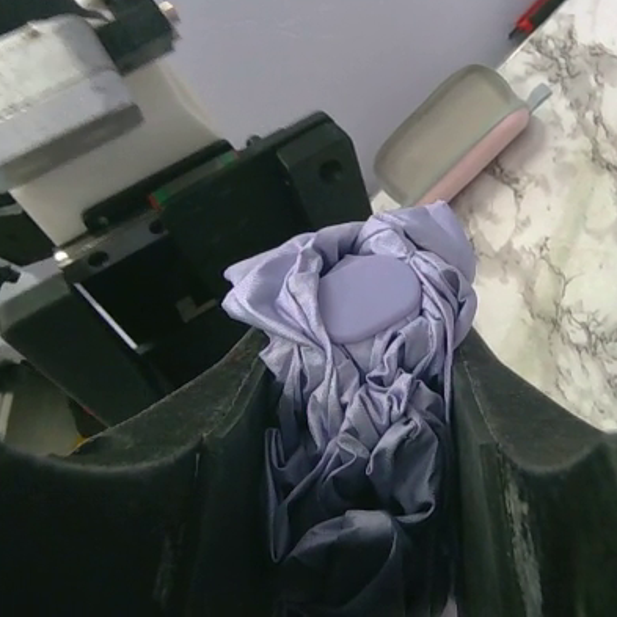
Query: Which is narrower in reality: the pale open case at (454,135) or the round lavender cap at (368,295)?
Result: the round lavender cap
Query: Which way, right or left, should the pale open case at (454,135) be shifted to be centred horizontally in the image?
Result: left
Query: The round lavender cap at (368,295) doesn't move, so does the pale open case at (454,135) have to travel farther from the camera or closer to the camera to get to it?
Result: closer
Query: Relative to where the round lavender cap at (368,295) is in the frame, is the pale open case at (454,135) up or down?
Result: up
